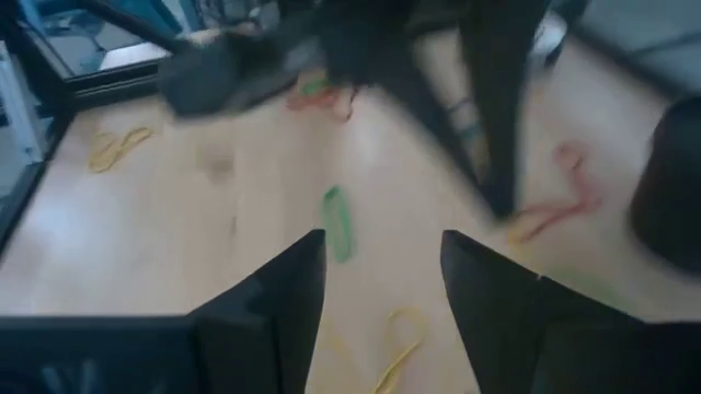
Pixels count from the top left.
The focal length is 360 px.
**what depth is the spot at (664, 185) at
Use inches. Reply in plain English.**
The spot at (664, 185) has a depth from the camera of 9.3 inches.

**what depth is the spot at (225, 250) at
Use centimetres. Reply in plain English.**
From where the picture was taken, the spot at (225, 250) is about 32.4 centimetres away.

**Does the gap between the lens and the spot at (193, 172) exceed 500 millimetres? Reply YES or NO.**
NO

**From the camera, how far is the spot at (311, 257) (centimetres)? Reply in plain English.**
The spot at (311, 257) lies at roughly 8.5 centimetres from the camera.

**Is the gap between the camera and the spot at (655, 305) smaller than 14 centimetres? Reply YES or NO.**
NO

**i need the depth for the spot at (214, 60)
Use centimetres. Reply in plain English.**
Relative to the camera, the spot at (214, 60) sits at a depth of 11.1 centimetres.

